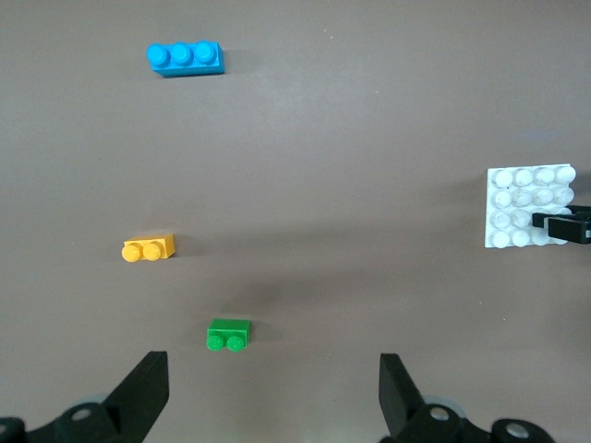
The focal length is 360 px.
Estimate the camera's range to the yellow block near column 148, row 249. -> 20.7 inches
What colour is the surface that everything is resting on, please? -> The surface is a brownish grey.
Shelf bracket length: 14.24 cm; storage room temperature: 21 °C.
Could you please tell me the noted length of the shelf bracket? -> 14.24 cm
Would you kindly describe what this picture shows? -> Several colourful toy building bricks and a white studded plate lie on a plain surface, with black gripper fingers at the bottom edge and another black gripper-like part at the right.
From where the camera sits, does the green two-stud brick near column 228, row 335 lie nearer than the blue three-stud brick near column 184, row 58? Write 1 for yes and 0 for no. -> 0
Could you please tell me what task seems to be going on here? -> A robot seems to be picking up or assembling toy building bricks on a flat surface.
